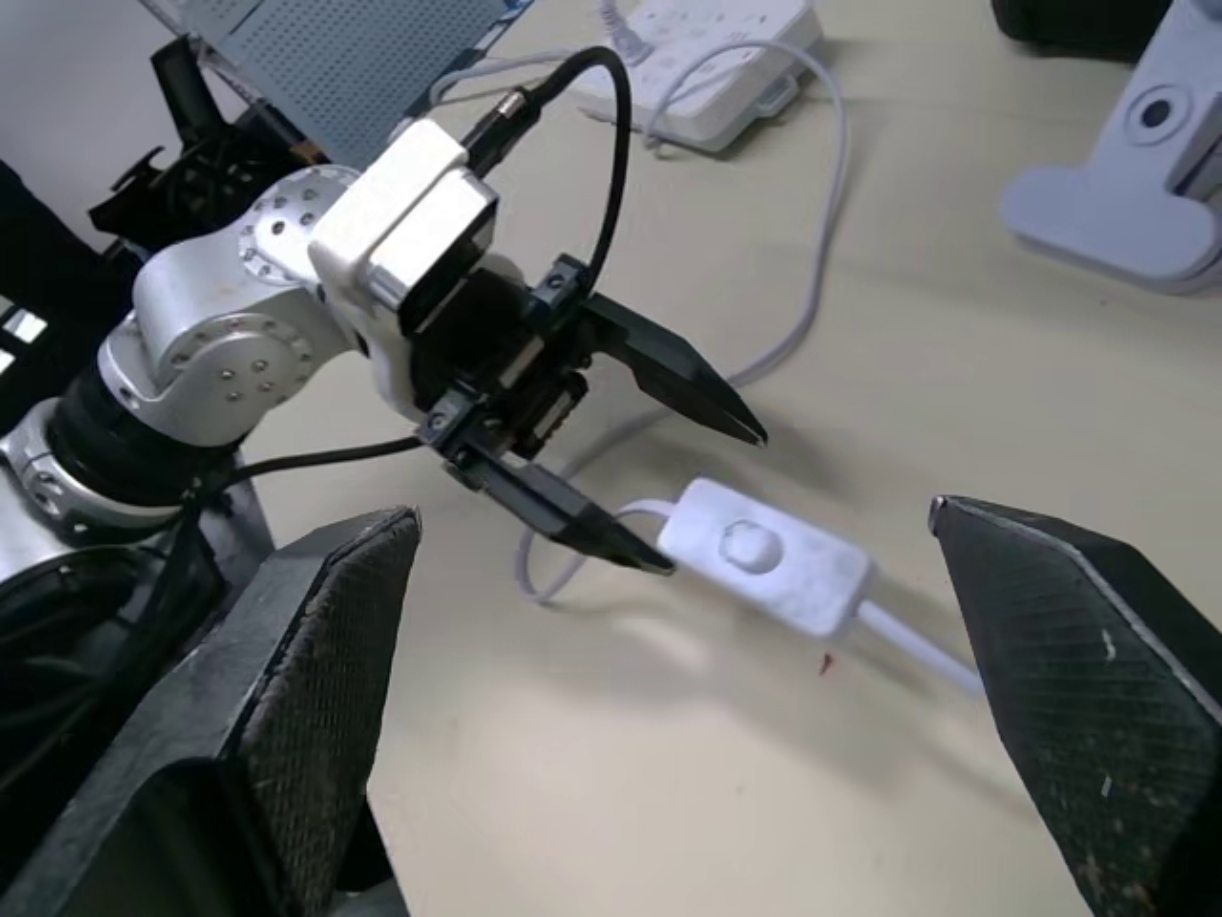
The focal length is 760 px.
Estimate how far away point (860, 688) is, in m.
0.23
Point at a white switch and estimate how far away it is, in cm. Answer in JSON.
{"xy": [753, 545], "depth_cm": 20.6}
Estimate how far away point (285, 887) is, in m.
0.06
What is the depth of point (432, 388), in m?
0.24
